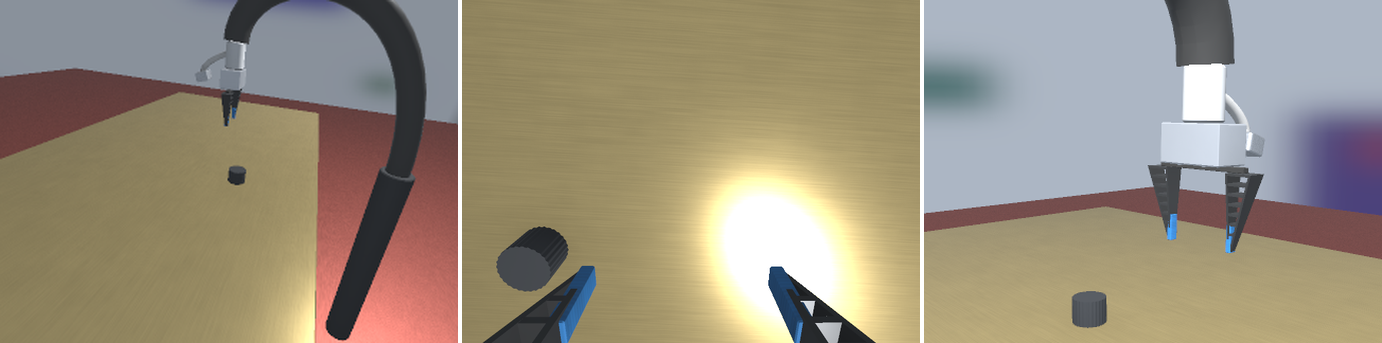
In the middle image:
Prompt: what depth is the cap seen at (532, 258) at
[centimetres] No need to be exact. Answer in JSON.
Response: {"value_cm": 20}

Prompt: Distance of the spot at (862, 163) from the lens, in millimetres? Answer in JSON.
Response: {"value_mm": 211}

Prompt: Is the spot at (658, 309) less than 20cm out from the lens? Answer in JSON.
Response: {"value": false}

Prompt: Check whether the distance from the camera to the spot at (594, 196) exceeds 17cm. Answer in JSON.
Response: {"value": true}

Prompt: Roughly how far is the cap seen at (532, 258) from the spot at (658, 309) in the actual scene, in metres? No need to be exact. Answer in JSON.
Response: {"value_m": 0.13}

